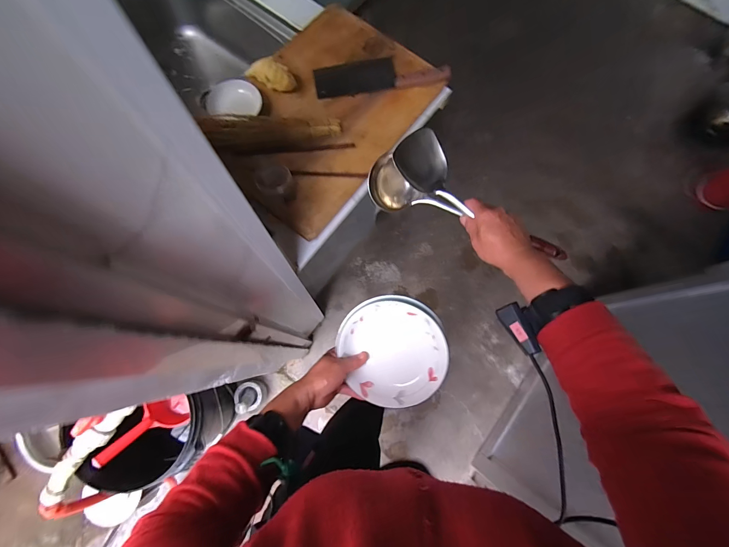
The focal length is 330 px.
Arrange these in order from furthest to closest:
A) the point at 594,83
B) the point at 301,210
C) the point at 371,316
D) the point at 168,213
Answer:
the point at 594,83 > the point at 301,210 > the point at 371,316 > the point at 168,213

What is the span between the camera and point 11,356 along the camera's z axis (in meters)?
0.267

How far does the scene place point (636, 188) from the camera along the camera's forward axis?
72.13 inches

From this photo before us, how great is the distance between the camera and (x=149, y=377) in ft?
1.518

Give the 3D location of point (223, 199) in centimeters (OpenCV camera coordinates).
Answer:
(-13.0, -6.8, 30.1)

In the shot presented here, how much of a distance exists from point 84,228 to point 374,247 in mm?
1330

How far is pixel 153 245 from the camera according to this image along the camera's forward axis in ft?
0.882

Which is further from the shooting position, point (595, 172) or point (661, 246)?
point (595, 172)

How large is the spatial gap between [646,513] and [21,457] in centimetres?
196.3

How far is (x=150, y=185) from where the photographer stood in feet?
0.749

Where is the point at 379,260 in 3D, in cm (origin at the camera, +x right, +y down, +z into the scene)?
(6.9, -6.0, 151.7)

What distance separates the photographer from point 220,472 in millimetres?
384

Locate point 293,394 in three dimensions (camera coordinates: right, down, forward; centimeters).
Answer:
(-10.9, 18.4, 49.9)

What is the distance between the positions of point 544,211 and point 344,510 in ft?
5.579

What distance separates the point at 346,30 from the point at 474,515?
940 mm

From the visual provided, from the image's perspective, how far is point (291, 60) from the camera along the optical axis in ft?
2.474

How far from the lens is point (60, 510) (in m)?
0.778

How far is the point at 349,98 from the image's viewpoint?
73.3cm

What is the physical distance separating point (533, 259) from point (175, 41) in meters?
1.234

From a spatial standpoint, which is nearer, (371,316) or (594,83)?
(371,316)

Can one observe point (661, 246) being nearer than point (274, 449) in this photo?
No

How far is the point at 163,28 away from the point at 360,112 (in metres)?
0.769

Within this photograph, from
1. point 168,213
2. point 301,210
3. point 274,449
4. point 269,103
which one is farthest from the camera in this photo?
point 269,103
